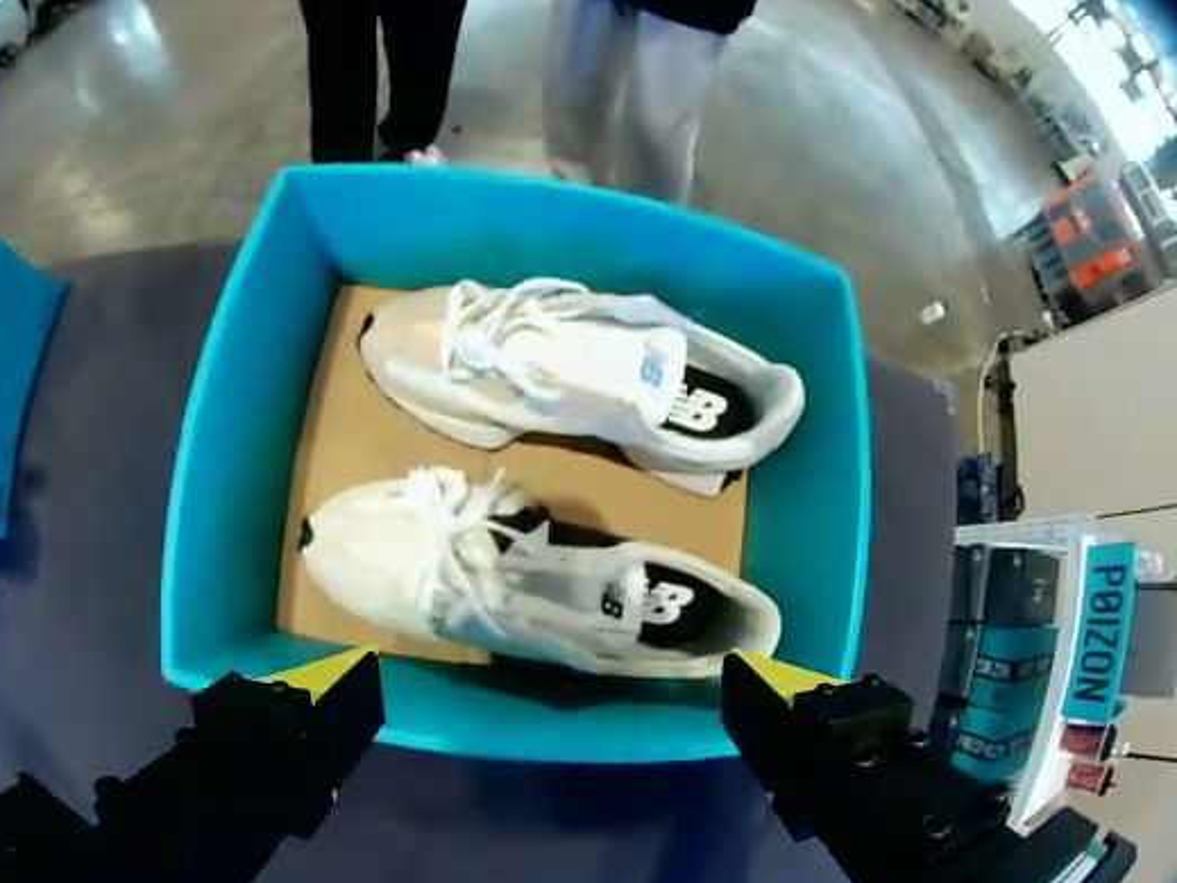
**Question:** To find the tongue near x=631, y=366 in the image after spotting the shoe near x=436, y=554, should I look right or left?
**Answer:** right

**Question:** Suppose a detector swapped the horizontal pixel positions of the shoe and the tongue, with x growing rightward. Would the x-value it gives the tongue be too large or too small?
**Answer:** too small

